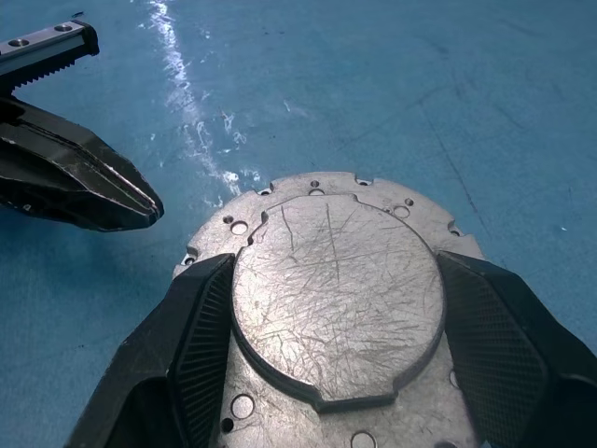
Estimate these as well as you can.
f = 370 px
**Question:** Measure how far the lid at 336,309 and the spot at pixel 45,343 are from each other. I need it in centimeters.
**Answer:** 11.3 cm

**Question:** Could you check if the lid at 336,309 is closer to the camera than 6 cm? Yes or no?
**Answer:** no

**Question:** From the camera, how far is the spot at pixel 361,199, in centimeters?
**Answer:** 11.8 cm

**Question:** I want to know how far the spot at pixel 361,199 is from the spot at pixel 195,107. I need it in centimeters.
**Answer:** 13.1 cm

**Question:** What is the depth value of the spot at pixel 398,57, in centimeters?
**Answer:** 23.0 cm

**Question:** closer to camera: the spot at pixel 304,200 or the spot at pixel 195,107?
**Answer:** the spot at pixel 304,200

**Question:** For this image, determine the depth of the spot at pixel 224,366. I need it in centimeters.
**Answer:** 8.6 cm

